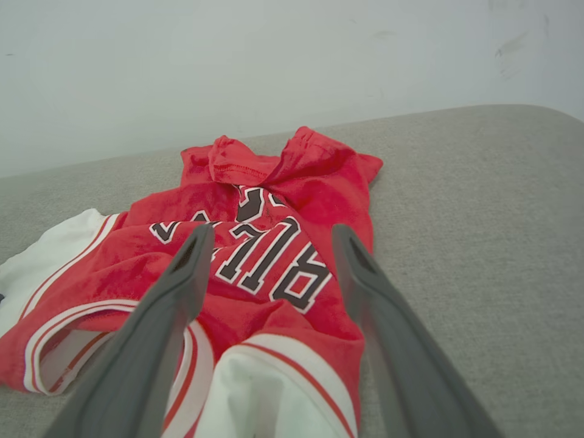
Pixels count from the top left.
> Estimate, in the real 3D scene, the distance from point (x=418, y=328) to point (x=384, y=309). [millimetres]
8 millimetres
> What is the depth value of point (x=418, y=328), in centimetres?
7.1 centimetres
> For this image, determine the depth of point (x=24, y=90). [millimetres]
514 millimetres
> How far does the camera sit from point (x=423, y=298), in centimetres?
20.1 centimetres
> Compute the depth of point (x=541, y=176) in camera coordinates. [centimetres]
27.5 centimetres
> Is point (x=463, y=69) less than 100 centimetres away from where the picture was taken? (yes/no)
yes
